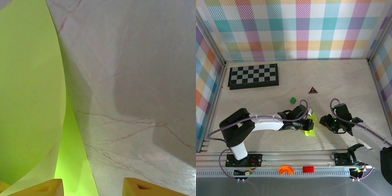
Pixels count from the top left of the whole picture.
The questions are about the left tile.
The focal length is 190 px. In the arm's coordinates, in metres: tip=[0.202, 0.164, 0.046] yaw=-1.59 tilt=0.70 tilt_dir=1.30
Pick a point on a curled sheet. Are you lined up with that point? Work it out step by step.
Curled sheet: at (18, 97)
Going straight down, the gripper lands at: (129, 158)
Gap right in the image ≈ -0.107 m
Gap up in the image ≈ 0.029 m
Image right, in the arm's axes = (cos(yaw), sin(yaw)) = (cos(-1.59), sin(-1.59)) = (-0.019, -1.000)
Image up, in the arm's axes = (-sin(yaw), cos(yaw)) = (1.000, -0.019)
Move = gap right · image right + gap up · image up = -0.107 · (-0.019, -1.000) + 0.029 · (1.000, -0.019) = (0.031, 0.106) m
Target = tip + move = (0.202, 0.164) + (0.031, 0.106) = (0.233, 0.270) m
Distance to move = √(0.031² + 0.106²) = 0.110 m
Lined up (within 0.02 m)? 0.110 ≥ 0.02, so no
